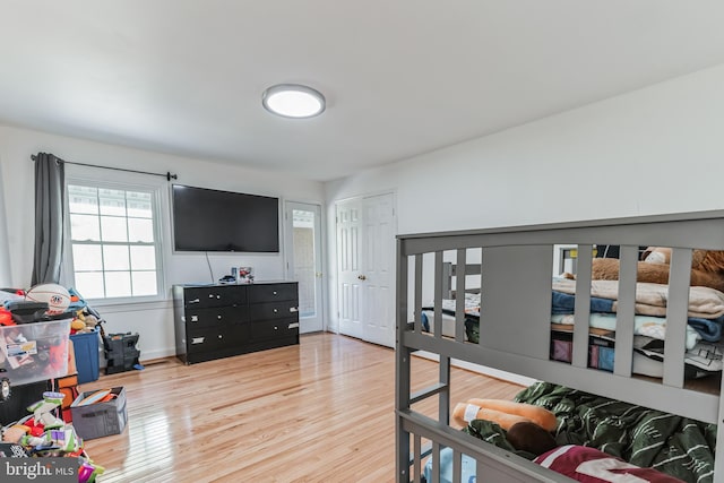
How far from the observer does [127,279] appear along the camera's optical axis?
3.51 m

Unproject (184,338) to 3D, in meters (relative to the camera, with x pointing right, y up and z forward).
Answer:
(-1.95, -1.07, 3.47)

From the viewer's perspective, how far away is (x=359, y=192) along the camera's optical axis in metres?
4.49

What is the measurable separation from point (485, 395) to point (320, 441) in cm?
146

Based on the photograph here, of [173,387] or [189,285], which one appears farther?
[189,285]

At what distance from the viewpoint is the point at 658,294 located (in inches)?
31.2

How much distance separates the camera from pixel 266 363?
3.49m

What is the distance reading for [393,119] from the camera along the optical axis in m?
2.71

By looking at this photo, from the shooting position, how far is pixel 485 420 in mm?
1309

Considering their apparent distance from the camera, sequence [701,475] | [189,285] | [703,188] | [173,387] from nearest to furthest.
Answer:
[701,475] < [703,188] < [173,387] < [189,285]

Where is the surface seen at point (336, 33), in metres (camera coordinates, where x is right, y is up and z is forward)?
(-0.13, 1.07, 1.63)

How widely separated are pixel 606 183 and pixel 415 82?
165 cm

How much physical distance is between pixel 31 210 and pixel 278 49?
3.02 meters

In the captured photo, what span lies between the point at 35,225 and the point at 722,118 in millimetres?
5384

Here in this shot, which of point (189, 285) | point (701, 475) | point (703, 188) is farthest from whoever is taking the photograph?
point (189, 285)

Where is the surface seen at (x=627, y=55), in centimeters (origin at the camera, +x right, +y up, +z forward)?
(153, 107, 182)

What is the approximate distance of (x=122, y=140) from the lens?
3209mm

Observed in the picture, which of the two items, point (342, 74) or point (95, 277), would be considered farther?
point (95, 277)

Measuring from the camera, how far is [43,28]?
1.57 metres

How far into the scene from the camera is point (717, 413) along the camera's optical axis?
63 cm

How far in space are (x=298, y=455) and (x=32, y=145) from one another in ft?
12.0

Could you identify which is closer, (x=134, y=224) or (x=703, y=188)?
(x=703, y=188)

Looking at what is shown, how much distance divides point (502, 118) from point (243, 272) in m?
3.39
